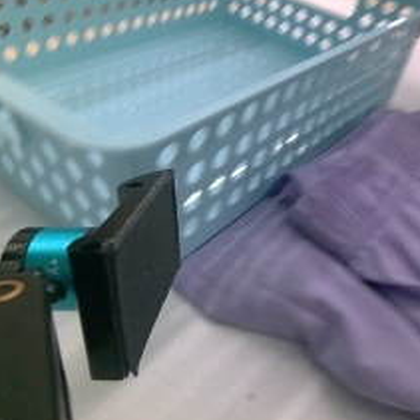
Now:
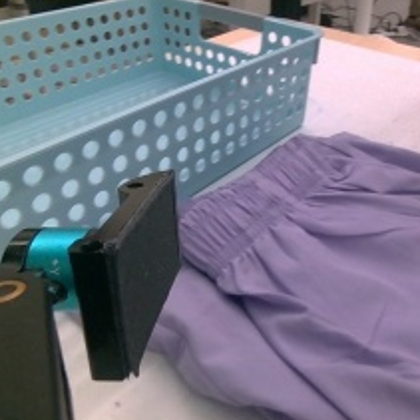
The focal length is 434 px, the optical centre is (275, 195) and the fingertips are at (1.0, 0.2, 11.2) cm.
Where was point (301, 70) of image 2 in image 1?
[404, 45]
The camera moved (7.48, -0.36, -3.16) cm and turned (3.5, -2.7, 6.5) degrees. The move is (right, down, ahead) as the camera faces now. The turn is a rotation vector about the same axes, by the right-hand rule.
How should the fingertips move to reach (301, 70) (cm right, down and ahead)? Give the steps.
Same point in image 1: (404, 45)
Lens distortion: small
Without the rotation = (404, 45) rotated by (-3.5, 2.7, -6.5) degrees = (407, 58)
Disparity in x = 407 - 301 = 106 px
Pixels from centre = 407 - 275 = 132 px
Depth = (focal length * move right - pixels from centre * move ahead) / disparity = (434 * 7.48 - 132 * (-3.16)) / 106 = (3246.32 - (-417.12)) / 106 = 3663.44 / 106 = 34.6 cm
Right of the camera = (x - centre x) * depth / focal length = (301 - 275) * 34.6 / 434 = 2.1 cm
Down from the camera = (y - centre y) * depth / focal length = (70 - 195) * 34.6 / 434 = -10.0 cm
Offset = (right, down, depth) - fingertips = (2.1, -10.0, 34.6) - (1.0, 0.2, 11.2) = (1.1, -10.2, 23.4) cm
Would the fingertips close on that exact spot? no
